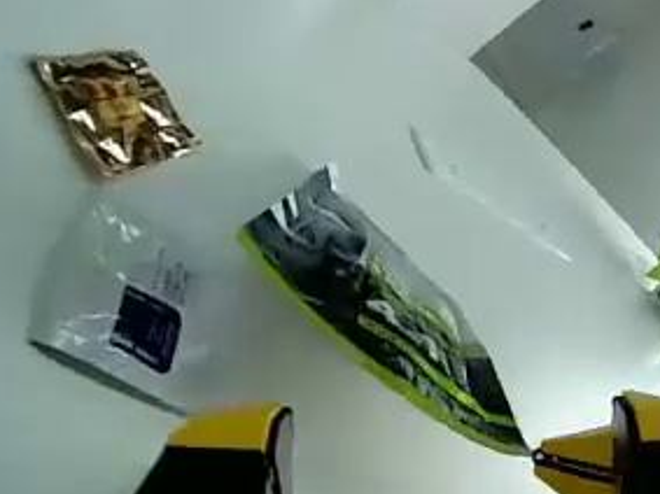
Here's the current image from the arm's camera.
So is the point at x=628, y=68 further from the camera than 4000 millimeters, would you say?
no
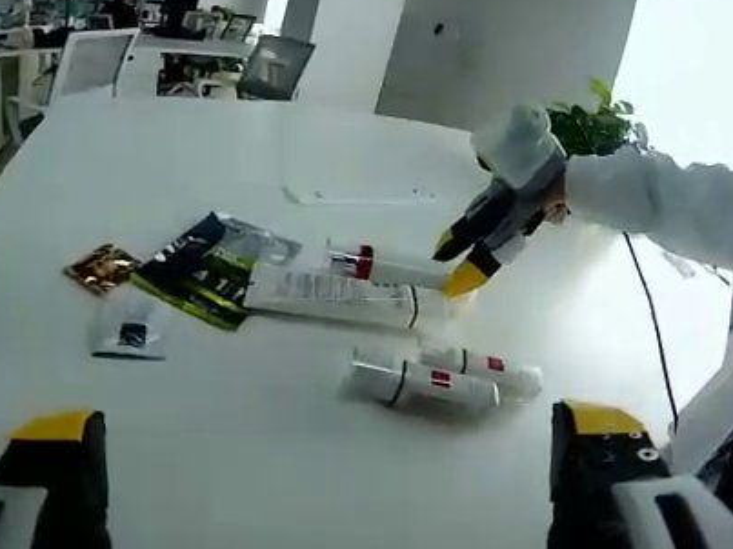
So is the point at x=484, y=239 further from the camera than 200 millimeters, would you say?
yes
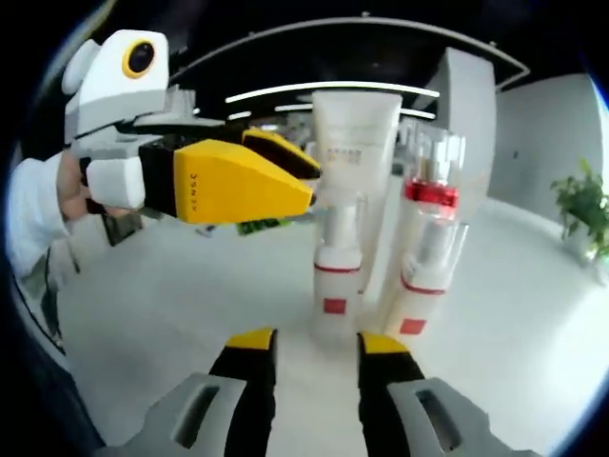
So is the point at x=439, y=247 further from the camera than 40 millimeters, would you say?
yes
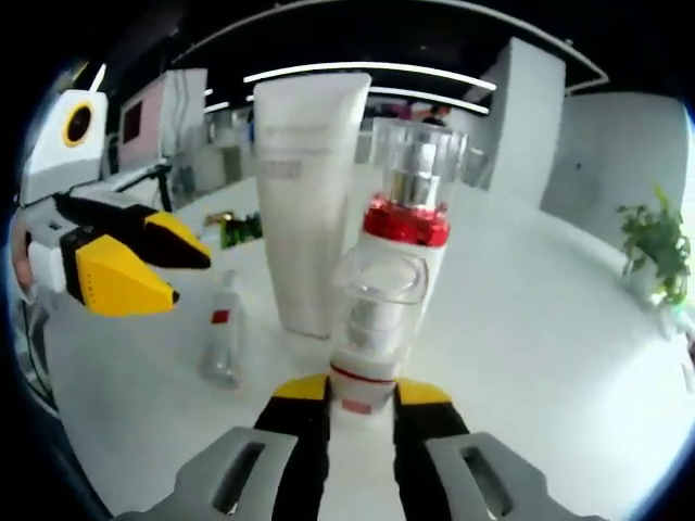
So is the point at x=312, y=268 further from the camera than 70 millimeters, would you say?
yes
